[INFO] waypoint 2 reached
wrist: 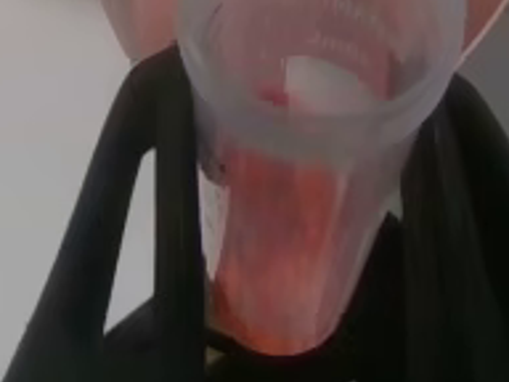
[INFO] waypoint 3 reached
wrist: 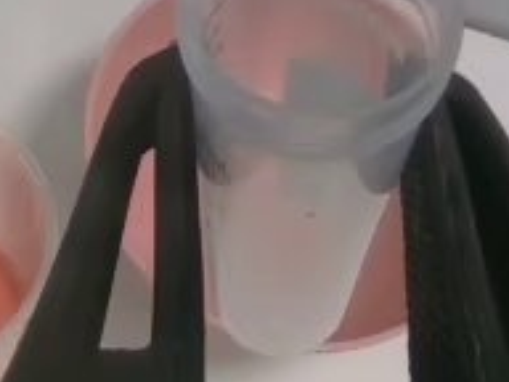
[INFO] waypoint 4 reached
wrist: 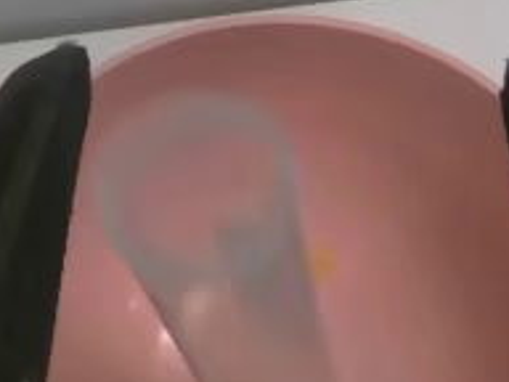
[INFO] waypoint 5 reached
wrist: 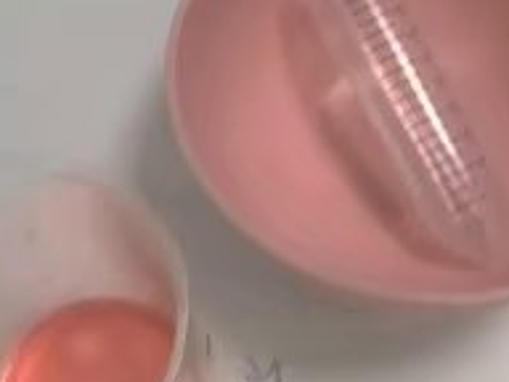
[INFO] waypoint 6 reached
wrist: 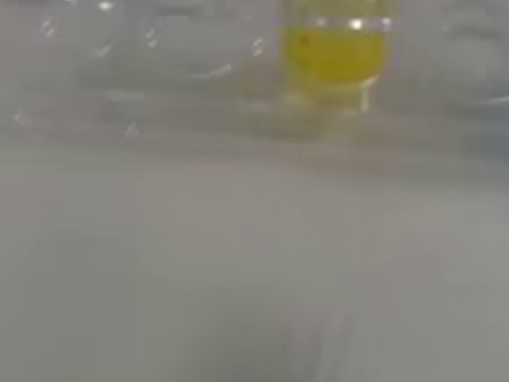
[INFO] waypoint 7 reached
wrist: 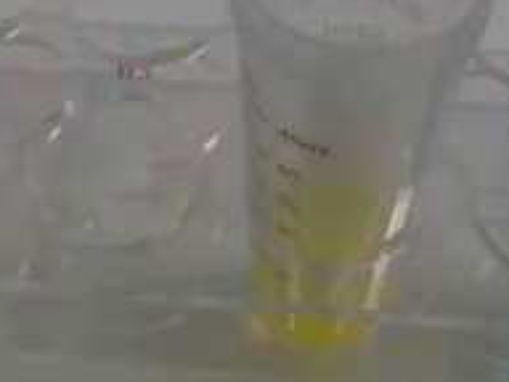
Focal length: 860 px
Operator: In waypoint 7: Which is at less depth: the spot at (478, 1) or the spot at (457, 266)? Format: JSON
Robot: {"answer": "spot at (478, 1)"}
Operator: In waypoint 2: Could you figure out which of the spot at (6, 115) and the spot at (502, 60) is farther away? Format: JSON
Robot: {"answer": "spot at (502, 60)"}
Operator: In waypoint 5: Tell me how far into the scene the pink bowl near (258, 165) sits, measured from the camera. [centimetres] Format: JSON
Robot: {"answer_cm": 28.9}
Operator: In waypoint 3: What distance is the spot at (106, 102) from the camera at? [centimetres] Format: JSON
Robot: {"answer_cm": 29.6}
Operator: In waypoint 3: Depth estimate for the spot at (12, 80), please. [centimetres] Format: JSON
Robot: {"answer_cm": 36.4}
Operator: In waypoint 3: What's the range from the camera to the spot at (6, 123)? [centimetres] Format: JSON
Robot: {"answer_cm": 35.7}
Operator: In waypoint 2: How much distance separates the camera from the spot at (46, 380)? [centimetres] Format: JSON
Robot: {"answer_cm": 8.1}
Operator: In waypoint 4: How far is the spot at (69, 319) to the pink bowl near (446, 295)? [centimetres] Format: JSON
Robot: {"answer_cm": 10.2}
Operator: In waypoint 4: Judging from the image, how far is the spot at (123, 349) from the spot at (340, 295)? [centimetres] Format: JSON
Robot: {"answer_cm": 6.4}
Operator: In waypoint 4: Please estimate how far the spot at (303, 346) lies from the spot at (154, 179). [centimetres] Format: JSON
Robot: {"answer_cm": 6.3}
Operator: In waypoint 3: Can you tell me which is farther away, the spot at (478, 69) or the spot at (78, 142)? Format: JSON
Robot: {"answer": "spot at (478, 69)"}
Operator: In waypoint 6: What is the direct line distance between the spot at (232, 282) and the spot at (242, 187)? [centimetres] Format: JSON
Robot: {"answer_cm": 2.8}
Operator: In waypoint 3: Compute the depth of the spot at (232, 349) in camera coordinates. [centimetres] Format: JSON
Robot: {"answer_cm": 34.5}
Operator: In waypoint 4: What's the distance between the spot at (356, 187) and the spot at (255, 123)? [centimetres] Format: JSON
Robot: {"answer_cm": 3.5}
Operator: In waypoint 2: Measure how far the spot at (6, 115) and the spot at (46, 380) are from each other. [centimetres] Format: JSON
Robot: {"answer_cm": 20.3}
